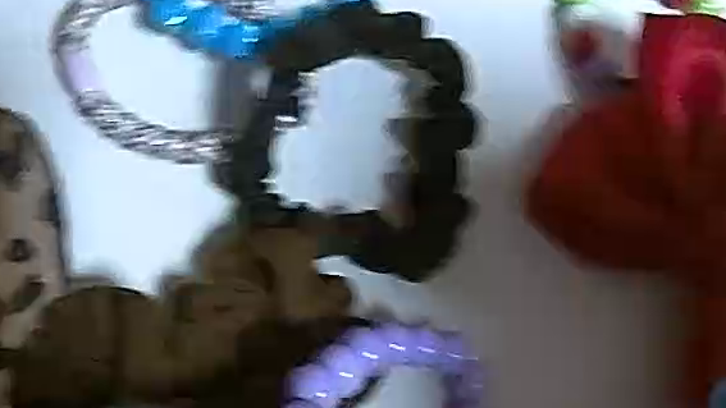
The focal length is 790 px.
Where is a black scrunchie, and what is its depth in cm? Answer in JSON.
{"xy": [415, 252], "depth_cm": 17.8}
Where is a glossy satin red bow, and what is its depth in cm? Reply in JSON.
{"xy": [643, 177], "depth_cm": 18.4}
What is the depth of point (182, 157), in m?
0.181
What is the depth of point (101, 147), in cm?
17.9
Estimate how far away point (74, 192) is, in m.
0.175
